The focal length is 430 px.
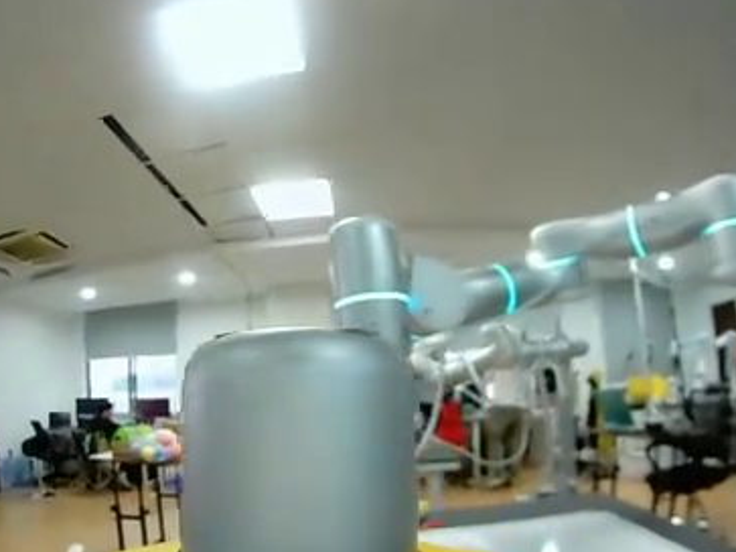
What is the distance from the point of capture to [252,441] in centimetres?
6.7

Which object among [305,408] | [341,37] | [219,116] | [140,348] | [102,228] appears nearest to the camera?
[305,408]

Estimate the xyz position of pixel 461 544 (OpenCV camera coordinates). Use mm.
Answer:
(149, 379, 527)

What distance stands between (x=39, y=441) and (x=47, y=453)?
0.167 metres

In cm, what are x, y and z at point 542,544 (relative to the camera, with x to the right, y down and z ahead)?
(26.4, 36.0, 48.6)

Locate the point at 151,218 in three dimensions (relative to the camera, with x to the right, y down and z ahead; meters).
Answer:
(-1.832, -0.567, 3.363)

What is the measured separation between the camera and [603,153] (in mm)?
2879

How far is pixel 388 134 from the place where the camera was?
2.776 meters

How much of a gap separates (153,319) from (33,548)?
3.537 meters

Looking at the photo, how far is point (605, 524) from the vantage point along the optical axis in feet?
1.724

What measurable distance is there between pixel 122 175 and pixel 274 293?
277.1cm

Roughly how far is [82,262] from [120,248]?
600 mm

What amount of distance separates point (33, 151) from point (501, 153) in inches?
126.45

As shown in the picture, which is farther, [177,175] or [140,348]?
[140,348]

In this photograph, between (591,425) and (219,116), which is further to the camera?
(591,425)

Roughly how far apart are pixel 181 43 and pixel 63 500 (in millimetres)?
4290

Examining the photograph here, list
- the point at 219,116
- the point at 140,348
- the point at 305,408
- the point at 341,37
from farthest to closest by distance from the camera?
the point at 140,348, the point at 219,116, the point at 341,37, the point at 305,408

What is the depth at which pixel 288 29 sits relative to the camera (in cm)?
171.9

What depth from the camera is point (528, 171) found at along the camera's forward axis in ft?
10.600

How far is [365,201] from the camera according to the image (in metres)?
3.654

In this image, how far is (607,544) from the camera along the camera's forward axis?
444 millimetres

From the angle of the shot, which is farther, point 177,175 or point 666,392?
point 666,392

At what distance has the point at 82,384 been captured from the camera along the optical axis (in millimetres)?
4799
